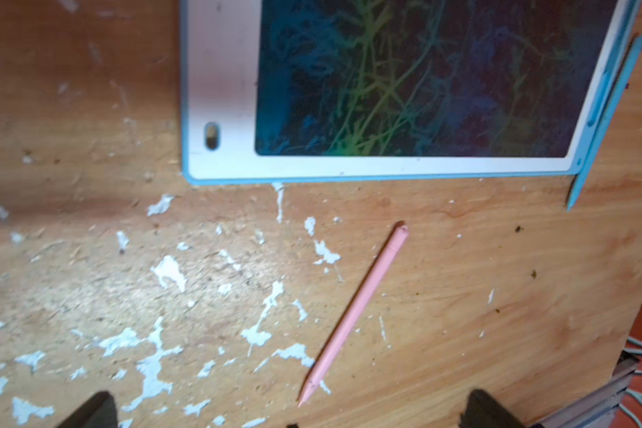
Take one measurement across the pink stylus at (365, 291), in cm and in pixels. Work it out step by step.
Real span: about 12.1 cm
Edges: (299, 406), (405, 224)
Apparent span = sqrt((405 - 299)^2 + (406 - 224)^2) = 211 px
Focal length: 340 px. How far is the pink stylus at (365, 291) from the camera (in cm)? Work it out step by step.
Depth = focal length * real span / apparent span = 340 * 12.1 / 211 = 19.5 cm
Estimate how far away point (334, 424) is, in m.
0.24
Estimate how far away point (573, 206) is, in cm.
27.5
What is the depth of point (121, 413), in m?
0.16
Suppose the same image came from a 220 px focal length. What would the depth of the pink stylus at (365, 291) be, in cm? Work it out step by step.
Depth = focal length * real span / apparent span = 220 * 12.1 / 211 = 12.6 cm
